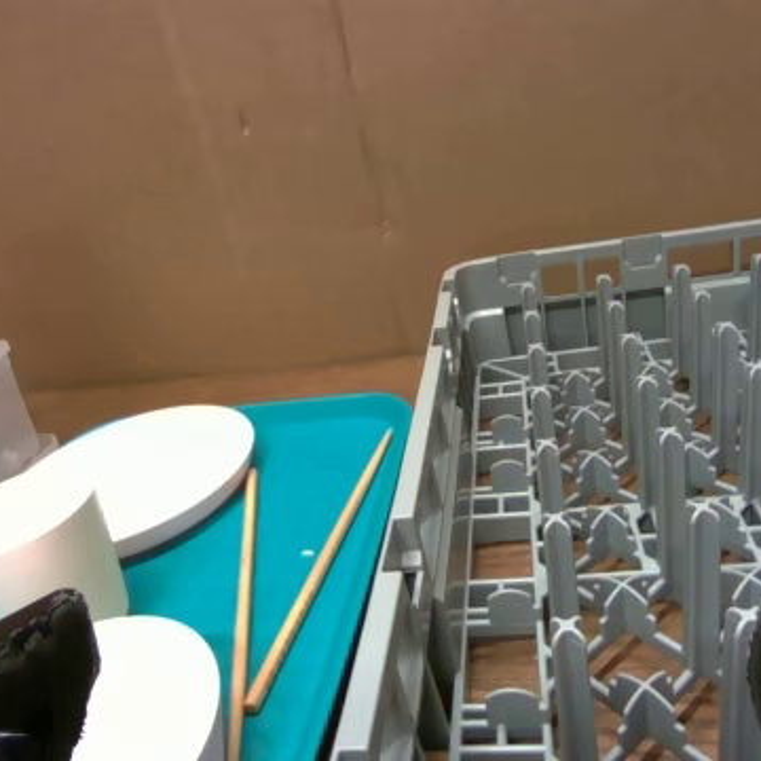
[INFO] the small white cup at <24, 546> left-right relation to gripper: left
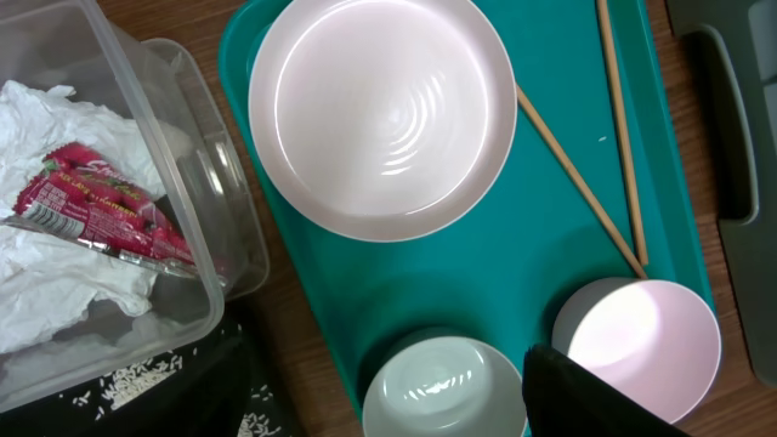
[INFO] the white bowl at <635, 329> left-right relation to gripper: right
